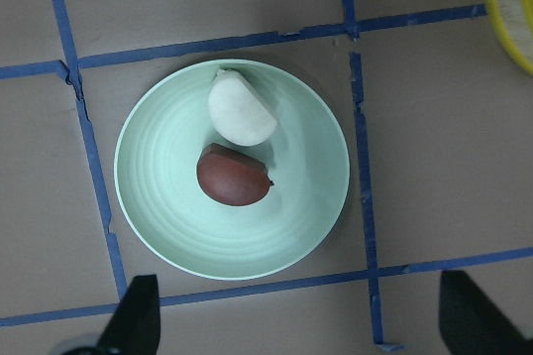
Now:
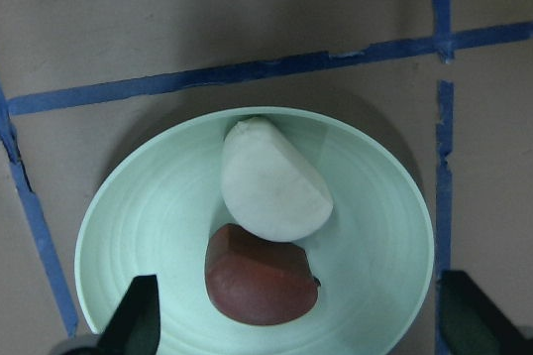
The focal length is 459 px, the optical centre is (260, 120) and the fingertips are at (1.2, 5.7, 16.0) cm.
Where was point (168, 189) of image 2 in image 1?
[175, 120]
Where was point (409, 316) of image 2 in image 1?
[337, 211]
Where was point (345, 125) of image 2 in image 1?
[287, 73]
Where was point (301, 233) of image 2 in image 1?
[257, 139]
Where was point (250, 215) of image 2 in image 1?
[224, 125]
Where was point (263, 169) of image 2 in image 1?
[232, 93]
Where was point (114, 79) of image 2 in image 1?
[144, 47]
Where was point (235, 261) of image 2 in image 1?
[215, 156]
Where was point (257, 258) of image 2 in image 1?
[229, 156]
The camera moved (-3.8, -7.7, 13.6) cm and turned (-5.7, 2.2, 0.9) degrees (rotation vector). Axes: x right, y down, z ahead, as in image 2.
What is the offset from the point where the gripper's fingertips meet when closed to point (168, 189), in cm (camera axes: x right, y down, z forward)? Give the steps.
In image 1: (175, 120)
Lens distortion: small
Without the rotation = (175, 120) rotated by (5.7, -2.2, -0.9) degrees = (156, 75)
Shift in y = 75 - 189 = -114 px
Pixels from centre = 75 - 120 = -45 px
Depth = (focal length * move down - pixels from centre * move ahead) / shift = (459 * (-7.7) - (-45) * 13.6) / (-114) = (-3534.3 - (-612)) / (-114) = -2922.3 / (-114) = 25.6 cm
Right of the camera = (x - centre x) * depth / focal length = (168 - 260) * 25.6 / 459 = -5.1 cm
Down from the camera = (y - centre y) * depth / focal length = (189 - 120) * 25.6 / 459 = 3.8 cm
From the fingertips = (right, down, depth) - fingertips = (-5.1, 3.8, 25.6) - (1.2, 5.7, 16.0) = (-6.3, -1.9, 9.6) cm
If I closed now, would that point be between the fingertips? no
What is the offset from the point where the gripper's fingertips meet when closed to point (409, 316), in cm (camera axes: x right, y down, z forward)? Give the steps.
In image 1: (337, 211)
Lens distortion: small
Without the rotation = (337, 211) rotated by (5.7, -2.2, -0.9) degrees = (319, 163)
Shift in y = 163 - 316 = -153 px
Pixels from centre = 163 - 120 = 43 px
Depth = (focal length * move down - pixels from centre * move ahead) / shift = (459 * (-7.7) - 43 * 13.6) / (-153) = (-3534.3 - 584.8) / (-153) = -4119.1 / (-153) = 26.9 cm
Right of the camera = (x - centre x) * depth / focal length = (409 - 260) * 26.9 / 459 = 8.7 cm
Down from the camera = (y - centre y) * depth / focal length = (316 - 120) * 26.9 / 459 = 11.5 cm
From the fingertips = (right, down, depth) - fingertips = (8.7, 11.5, 26.9) - (1.2, 5.7, 16.0) = (7.5, 5.8, 10.9) cm
If I closed now, would that point be between the fingertips? no
